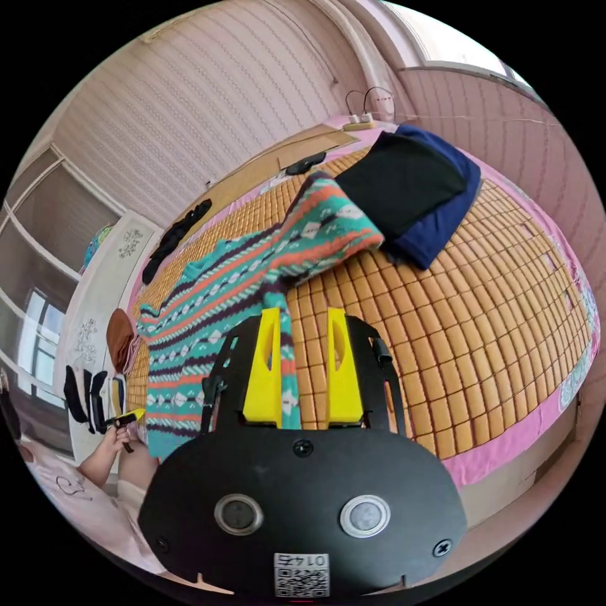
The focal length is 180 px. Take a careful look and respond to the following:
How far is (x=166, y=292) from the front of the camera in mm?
649

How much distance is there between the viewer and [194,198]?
4.459 ft

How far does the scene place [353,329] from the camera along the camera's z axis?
97mm

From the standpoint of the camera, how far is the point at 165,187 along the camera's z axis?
1163 millimetres

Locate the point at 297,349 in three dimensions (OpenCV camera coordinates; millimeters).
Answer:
(-6, 62, 268)

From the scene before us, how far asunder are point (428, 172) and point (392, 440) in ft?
1.33

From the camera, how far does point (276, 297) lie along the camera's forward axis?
0.30 meters

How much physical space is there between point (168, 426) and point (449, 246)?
0.70 meters

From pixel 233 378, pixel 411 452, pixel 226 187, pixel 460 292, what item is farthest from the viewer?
pixel 226 187

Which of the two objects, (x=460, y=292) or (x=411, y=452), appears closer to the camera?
(x=411, y=452)

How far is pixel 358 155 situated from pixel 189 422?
0.90 m

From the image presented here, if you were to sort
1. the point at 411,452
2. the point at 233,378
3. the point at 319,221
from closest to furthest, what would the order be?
the point at 411,452
the point at 233,378
the point at 319,221

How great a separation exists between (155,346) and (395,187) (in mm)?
768

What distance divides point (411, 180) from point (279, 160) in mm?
808

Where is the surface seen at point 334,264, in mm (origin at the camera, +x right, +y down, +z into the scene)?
(52, -69, 268)

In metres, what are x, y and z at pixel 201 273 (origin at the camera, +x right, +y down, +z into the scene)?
(-0.311, -0.112, 0.498)

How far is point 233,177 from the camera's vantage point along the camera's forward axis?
1020mm

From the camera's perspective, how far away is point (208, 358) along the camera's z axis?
0.34 meters

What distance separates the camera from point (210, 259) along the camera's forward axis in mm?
502

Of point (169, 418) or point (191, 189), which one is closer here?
point (169, 418)

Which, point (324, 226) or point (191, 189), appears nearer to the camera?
point (324, 226)

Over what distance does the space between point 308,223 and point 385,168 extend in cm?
19.6

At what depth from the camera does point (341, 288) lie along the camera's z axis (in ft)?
0.91
